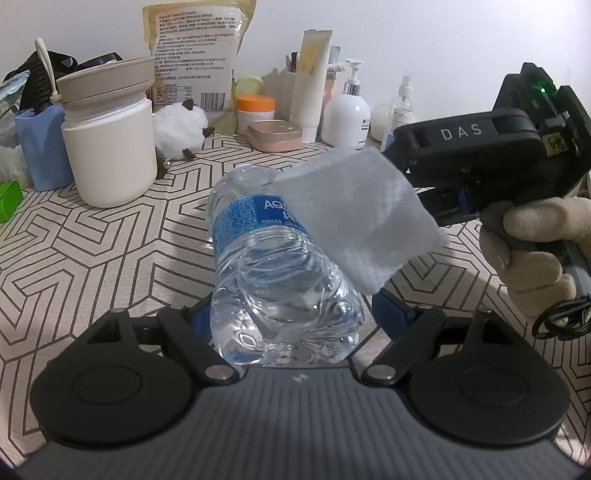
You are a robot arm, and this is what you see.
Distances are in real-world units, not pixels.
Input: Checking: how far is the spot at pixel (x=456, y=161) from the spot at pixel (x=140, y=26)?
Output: 58.0 centimetres
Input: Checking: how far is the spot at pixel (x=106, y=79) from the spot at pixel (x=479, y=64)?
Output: 77.1 centimetres
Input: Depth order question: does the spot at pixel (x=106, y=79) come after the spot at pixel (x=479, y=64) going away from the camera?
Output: no
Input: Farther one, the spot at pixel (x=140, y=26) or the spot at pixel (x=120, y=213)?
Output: the spot at pixel (x=140, y=26)
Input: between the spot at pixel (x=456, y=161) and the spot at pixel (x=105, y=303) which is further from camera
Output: the spot at pixel (x=105, y=303)
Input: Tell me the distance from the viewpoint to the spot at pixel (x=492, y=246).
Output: 13.7 centimetres
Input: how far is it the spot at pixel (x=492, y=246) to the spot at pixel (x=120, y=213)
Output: 29.5 centimetres
